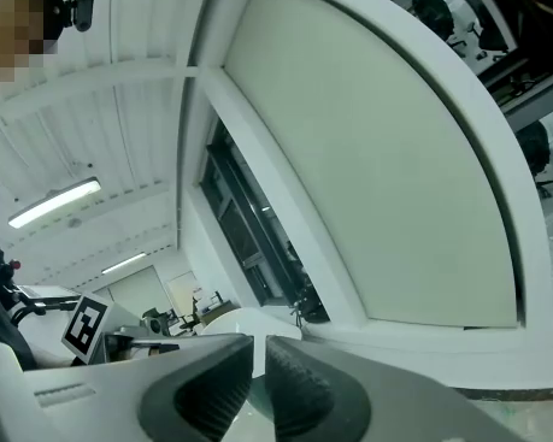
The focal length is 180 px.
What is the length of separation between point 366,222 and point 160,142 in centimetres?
225.6

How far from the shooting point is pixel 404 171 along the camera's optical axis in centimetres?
58.0

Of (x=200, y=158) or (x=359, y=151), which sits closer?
(x=359, y=151)

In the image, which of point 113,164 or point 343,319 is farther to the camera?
point 113,164

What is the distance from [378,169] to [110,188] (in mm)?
2862

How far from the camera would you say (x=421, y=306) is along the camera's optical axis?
2.052 ft

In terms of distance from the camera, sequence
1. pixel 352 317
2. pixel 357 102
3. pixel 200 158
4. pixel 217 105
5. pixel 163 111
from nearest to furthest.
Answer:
pixel 357 102, pixel 352 317, pixel 217 105, pixel 163 111, pixel 200 158

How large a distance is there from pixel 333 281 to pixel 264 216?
1.133 meters

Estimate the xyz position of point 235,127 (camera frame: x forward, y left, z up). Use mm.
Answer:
(1123, 255, 612)

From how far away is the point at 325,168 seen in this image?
86.3cm

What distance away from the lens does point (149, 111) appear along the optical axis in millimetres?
1447

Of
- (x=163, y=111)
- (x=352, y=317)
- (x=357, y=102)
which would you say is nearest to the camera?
(x=357, y=102)

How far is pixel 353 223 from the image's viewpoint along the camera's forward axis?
828 millimetres

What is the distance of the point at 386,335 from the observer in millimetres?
696

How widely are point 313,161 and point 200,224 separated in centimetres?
198.8

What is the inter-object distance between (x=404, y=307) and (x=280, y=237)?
4.230 ft

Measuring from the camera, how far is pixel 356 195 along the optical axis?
0.775 meters

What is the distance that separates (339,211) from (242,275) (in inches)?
70.04

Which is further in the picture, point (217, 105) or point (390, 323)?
point (217, 105)

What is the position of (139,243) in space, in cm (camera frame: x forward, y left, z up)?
(348.2, 309.6, -43.3)

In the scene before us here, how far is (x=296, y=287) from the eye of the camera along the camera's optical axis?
1725 mm

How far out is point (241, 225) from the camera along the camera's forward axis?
2.032 m

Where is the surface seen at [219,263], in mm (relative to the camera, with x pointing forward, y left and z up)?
(2283, 747, -546)
